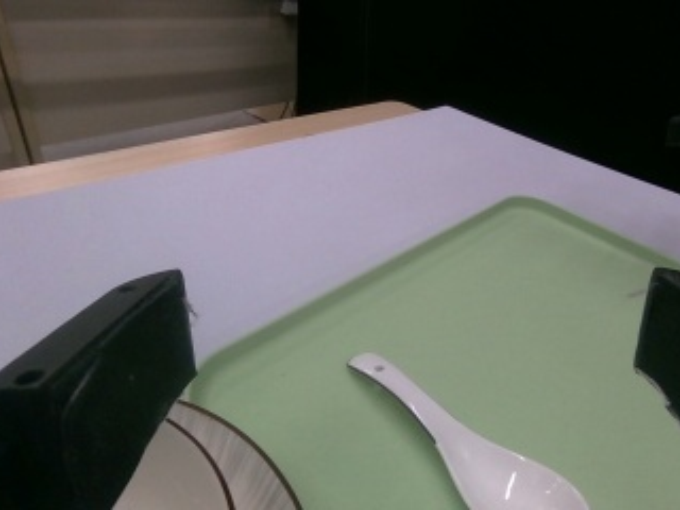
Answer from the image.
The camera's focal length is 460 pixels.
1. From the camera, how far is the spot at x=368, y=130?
approx. 23 inches
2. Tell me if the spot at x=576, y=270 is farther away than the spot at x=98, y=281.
yes
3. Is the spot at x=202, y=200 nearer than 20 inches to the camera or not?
yes
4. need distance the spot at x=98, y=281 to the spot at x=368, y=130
approx. 15 inches
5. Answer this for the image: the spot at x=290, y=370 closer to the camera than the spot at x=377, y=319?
yes
